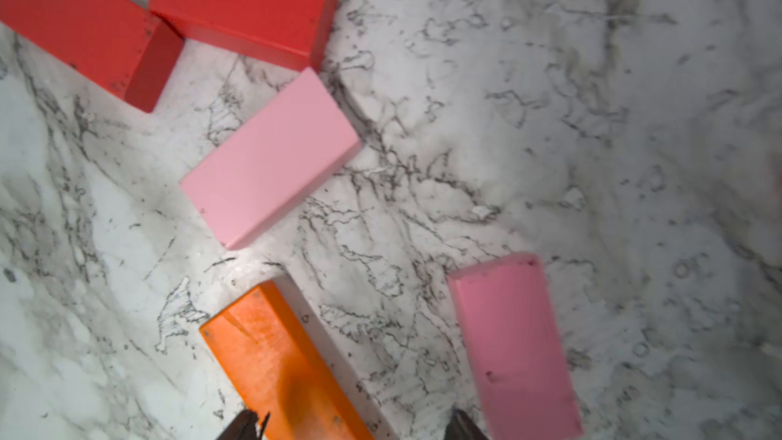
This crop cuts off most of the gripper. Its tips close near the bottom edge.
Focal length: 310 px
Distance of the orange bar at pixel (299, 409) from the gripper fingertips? 28 millimeters
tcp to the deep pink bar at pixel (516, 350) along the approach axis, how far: 20 millimeters
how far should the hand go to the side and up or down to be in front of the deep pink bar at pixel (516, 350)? 54 millimeters to the right and 14 millimeters up
